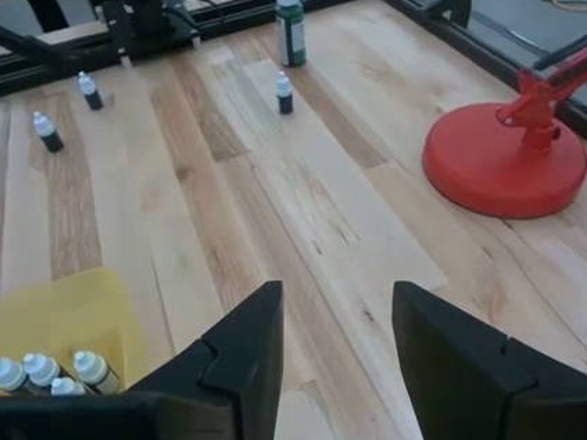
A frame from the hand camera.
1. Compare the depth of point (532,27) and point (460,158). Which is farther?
Point (532,27).
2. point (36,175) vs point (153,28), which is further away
Point (153,28).
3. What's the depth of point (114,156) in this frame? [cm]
Roughly 51.3 cm.
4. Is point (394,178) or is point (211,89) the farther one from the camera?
Point (211,89).
